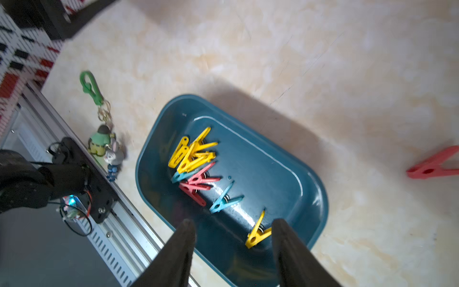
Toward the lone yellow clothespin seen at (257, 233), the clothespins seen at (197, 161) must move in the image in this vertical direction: down.
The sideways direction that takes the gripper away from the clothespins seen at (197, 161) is right.
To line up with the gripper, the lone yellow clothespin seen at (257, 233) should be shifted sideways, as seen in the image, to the left.
